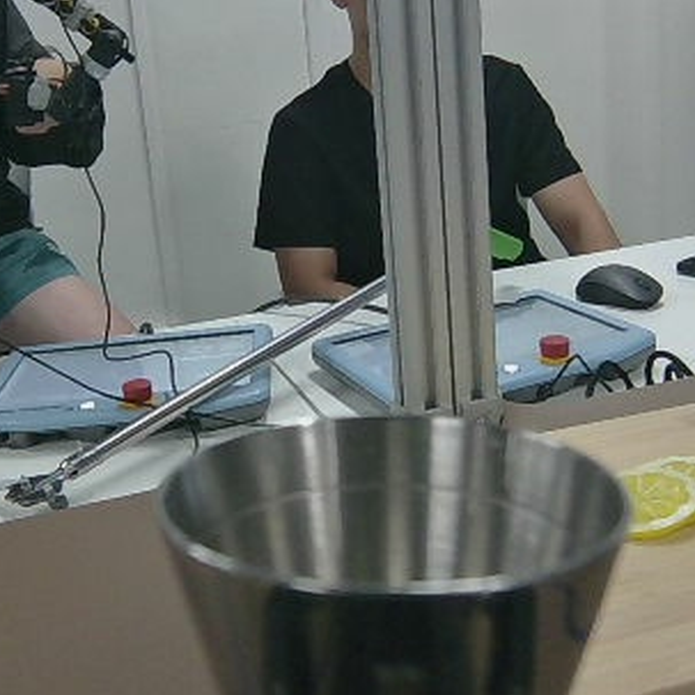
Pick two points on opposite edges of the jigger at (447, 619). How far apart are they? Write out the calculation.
Physical size ≈ 8.3 cm
Endpoints: (196, 619), (592, 619)
Size in the image = 592 - 196 = 396 px
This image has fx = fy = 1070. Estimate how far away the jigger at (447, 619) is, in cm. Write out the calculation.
Depth = focal length · physical size / size in the image = 1070 · 8.3 / 396 = 22.4 cm
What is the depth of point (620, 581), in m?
0.481
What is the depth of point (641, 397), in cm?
72.8
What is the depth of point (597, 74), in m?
2.879
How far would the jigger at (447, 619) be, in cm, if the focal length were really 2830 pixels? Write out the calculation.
Depth = focal length · physical size / size in the image = 2830 · 8.3 / 396 = 59.3 cm
